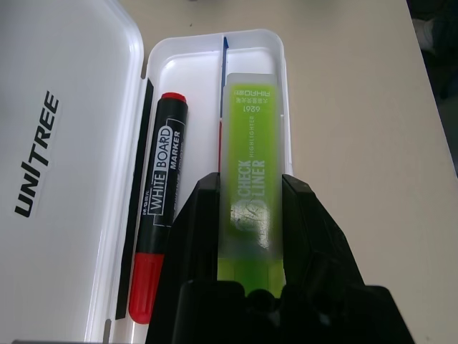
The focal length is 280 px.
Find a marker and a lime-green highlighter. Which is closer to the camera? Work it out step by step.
Marker: pixel (167, 146), depth ≈ 15.5 cm
Lime-green highlighter: pixel (250, 257), depth ≈ 9.7 cm
Depths: 9.7 < 15.5
Answer: lime-green highlighter
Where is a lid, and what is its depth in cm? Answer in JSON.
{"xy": [72, 54], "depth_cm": 13.6}
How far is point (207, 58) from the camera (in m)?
0.19
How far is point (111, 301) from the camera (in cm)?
13.6
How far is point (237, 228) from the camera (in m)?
0.10
